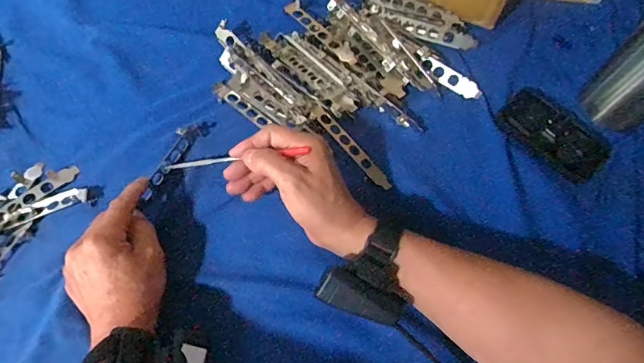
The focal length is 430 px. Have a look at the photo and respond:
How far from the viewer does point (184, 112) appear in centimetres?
49.2

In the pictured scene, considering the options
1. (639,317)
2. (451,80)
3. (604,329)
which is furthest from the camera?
(451,80)

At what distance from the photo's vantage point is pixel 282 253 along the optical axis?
425mm

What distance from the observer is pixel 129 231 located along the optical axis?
15.58 inches

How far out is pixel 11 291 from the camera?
0.41 meters

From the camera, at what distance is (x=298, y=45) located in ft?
1.63

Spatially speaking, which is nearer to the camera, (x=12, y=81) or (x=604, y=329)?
(x=604, y=329)

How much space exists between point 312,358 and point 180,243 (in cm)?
17.0

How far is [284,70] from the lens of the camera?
19.47 inches

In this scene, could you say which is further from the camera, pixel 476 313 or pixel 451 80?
pixel 451 80

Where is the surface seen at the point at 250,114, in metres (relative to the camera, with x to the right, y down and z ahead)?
(-0.081, -0.075, 0.486)

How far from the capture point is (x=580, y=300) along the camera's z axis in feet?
1.09

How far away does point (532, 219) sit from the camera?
17.32 inches

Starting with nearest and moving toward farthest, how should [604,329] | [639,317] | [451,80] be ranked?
1. [604,329]
2. [639,317]
3. [451,80]

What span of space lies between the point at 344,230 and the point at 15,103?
1.380ft

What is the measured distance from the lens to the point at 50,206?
0.44 meters

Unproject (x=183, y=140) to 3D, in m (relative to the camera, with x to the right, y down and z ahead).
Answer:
(-0.150, -0.044, 0.467)

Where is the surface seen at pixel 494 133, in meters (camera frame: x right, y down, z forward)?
(0.189, -0.053, 0.470)

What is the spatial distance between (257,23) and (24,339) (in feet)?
1.36

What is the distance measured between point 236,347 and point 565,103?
426 mm

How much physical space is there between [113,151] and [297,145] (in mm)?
232

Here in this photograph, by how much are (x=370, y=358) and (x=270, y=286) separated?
114 mm

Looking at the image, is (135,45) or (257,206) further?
(135,45)
